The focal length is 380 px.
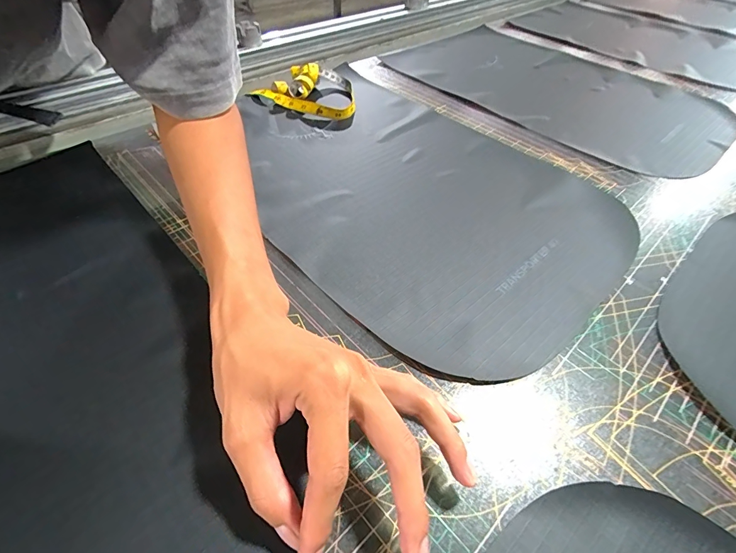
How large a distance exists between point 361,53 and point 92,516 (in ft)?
2.485

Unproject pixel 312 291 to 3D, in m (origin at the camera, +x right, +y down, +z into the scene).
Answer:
(-0.046, 0.012, 0.317)

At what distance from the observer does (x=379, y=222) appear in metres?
0.392

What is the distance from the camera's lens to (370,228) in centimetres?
38.4

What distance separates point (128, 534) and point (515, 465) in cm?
22.3

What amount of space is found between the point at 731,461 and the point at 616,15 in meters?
1.180

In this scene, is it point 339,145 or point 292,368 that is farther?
point 339,145

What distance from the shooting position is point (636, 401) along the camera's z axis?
266mm

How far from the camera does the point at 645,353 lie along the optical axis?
0.972ft

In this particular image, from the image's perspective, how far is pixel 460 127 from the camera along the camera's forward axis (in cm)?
51.9

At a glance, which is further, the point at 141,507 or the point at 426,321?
the point at 426,321

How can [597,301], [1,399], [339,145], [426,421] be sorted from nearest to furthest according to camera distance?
[426,421] < [1,399] < [597,301] < [339,145]

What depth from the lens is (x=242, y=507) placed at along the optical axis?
21.2cm

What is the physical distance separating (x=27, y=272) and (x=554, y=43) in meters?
0.961

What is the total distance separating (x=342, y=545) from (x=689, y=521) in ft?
0.645

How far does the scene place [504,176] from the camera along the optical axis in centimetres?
44.0

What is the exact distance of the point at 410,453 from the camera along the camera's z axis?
190mm

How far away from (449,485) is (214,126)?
31.9 centimetres

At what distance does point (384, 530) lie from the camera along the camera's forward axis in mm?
208

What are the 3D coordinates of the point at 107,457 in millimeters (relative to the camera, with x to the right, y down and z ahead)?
(-156, 108, 225)

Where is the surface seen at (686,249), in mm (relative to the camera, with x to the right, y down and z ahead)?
(323, -27, 381)

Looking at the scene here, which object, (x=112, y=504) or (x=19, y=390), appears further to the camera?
(x=19, y=390)

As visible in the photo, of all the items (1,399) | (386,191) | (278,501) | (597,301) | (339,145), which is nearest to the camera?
(278,501)
